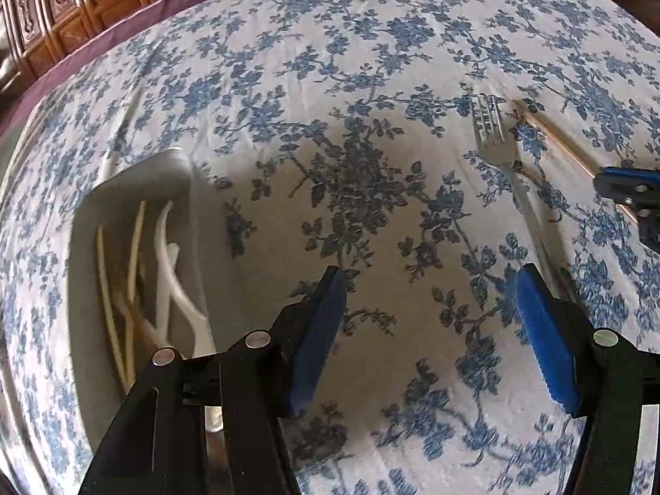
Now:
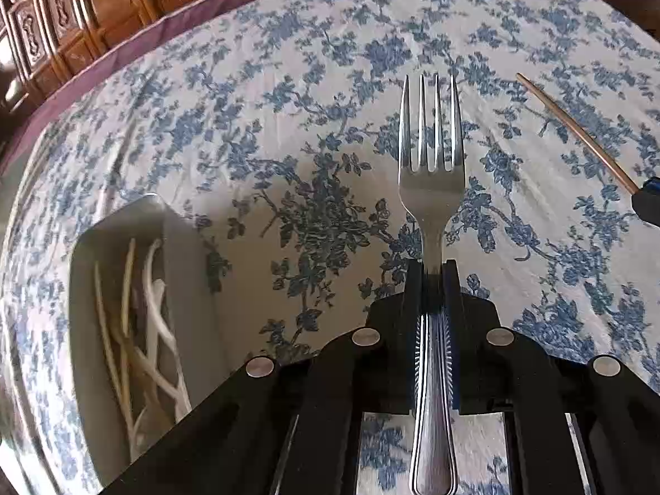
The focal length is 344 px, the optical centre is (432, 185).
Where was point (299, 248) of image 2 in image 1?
[332, 208]
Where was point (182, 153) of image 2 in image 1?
[196, 117]
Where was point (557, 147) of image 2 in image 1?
[578, 123]
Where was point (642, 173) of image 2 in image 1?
[654, 151]
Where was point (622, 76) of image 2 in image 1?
[630, 65]
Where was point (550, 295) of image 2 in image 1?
[582, 254]
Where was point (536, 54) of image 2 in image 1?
[552, 41]
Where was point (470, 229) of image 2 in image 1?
[505, 191]
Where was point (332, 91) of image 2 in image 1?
[357, 61]
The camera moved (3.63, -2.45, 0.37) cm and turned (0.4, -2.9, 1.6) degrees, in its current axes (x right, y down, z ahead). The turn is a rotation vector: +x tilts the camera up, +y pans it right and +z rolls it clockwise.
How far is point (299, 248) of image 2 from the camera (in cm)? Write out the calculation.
Same point in image 1: (332, 208)
Lens distortion: too large to triangulate
Depth by eye ≈ 21.7 cm
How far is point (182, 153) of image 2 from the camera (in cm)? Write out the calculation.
Same point in image 1: (196, 117)
Lens distortion: too large to triangulate
Depth by eye ≈ 27.1 cm
